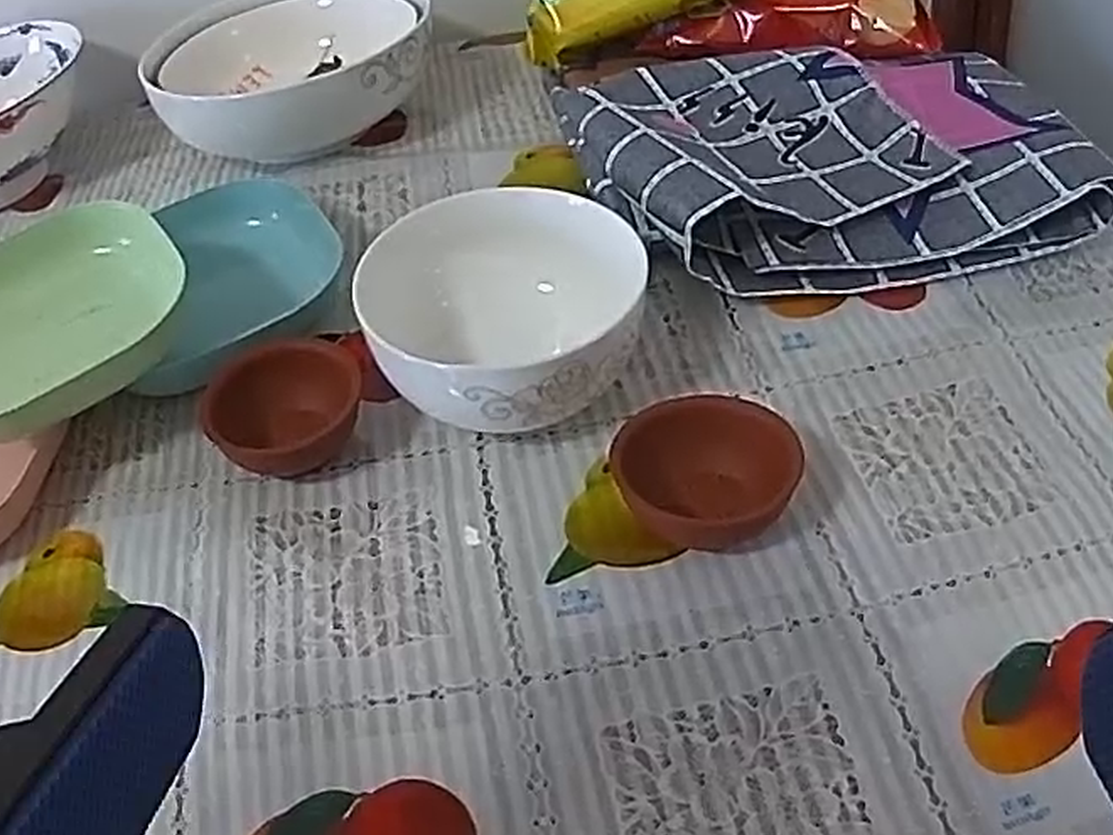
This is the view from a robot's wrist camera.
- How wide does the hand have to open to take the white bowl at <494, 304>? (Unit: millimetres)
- Roughly 119 mm.
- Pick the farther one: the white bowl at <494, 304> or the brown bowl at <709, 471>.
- The white bowl.
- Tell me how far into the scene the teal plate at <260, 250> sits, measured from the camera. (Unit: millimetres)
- Roughly 538 mm.
